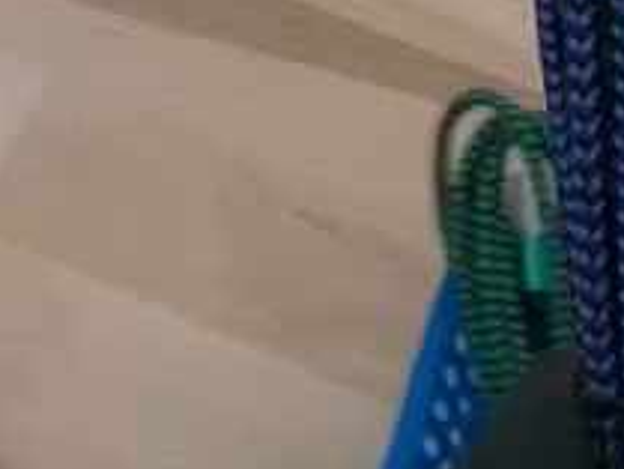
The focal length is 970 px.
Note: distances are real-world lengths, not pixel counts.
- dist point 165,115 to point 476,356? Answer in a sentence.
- I'd say 131 millimeters.
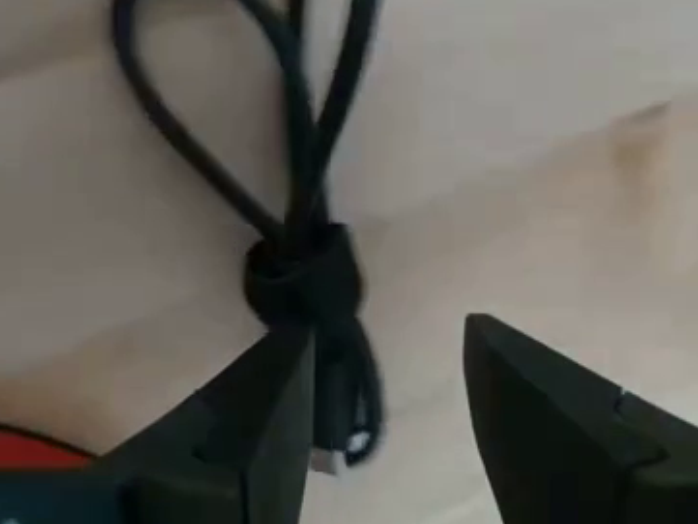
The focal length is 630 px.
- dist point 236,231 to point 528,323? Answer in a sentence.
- I'd say 78 millimeters.
